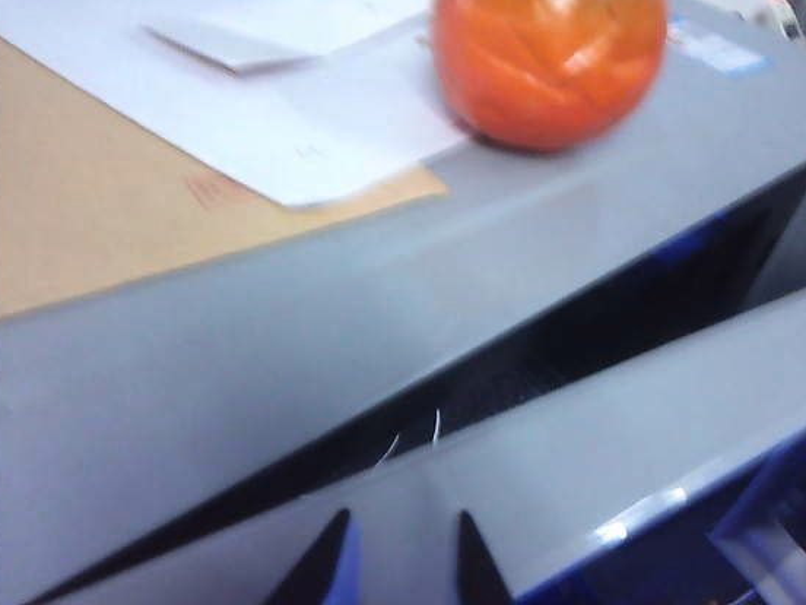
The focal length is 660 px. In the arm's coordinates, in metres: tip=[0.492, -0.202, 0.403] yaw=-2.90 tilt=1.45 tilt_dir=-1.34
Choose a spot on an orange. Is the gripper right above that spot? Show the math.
Orange: at (552, 24)
Going straight down, the gripper lands at: (400, 570)
Error right in the image ≈ 0.027 m
Error up in the image ≈ 0.130 m
Image right, in the arm's axes = (cos(yaw), sin(yaw)) = (cos(-2.90), sin(-2.90)) = (-0.971, -0.239)
Image up, in the arm's axes = (-sin(yaw), cos(yaw)) = (0.239, -0.971)
Move = error right × image right + error up × image up = 0.027 × (-0.971, -0.239) + 0.130 × (0.239, -0.971) = (0.005, -0.133) m
Target = tip + move = (0.492, -0.202) + (0.005, -0.133) = (0.497, -0.335) m
Distance to move = √(0.005² + (-0.133)²) = 0.133 m
Lined up (within 0.02 m)? 0.133 ≥ 0.02, so no
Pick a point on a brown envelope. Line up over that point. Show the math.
Brown envelope: at (108, 183)
Going straight down, the gripper lands at: (400, 570)
Error right in the image ≈ -0.085 m
Error up in the image ≈ 0.096 m
Image right, in the arm's axes = (cos(yaw), sin(yaw)) = (cos(-2.90), sin(-2.90)) = (-0.971, -0.239)
Image up, in the arm's axes = (-sin(yaw), cos(yaw)) = (0.239, -0.971)
Move = error right × image right + error up × image up = -0.085 × (-0.971, -0.239) + 0.096 × (0.239, -0.971) = (0.105, -0.073) m
Target = tip + move = (0.492, -0.202) + (0.105, -0.073) = (0.597, -0.275) m
Distance to move = √(0.105² + (-0.073)²) = 0.128 m
Lined up already (within 0.02 m)? 0.128 ≥ 0.02, so no
